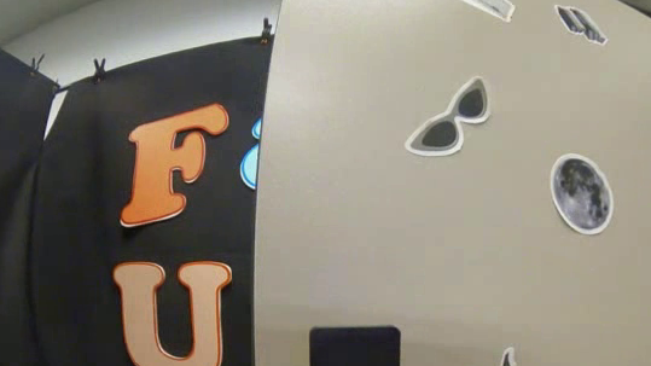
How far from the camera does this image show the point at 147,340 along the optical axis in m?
0.73

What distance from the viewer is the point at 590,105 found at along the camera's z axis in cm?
22.7

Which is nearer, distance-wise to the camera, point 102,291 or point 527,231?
point 527,231

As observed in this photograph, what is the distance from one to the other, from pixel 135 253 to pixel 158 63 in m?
0.59

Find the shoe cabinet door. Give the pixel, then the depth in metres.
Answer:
(493,251), 0.189 metres

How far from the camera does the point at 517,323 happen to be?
17.7cm

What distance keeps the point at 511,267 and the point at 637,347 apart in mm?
118

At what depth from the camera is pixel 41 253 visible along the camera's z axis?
0.79 metres

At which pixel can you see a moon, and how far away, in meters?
(582, 193), 0.205 meters

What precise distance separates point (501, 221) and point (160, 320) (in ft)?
2.50

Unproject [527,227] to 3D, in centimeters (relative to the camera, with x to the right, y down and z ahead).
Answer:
(10.9, 2.3, 19.5)

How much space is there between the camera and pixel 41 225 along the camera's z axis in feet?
2.69

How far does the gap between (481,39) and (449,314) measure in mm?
202

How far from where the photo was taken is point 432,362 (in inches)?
6.57

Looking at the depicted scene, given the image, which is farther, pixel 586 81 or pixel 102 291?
pixel 102 291

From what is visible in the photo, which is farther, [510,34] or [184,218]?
[184,218]

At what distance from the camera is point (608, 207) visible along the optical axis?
0.20 meters

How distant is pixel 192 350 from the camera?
70.0 centimetres

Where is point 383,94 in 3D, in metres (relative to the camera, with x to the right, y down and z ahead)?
(0.031, -0.059, 0.219)
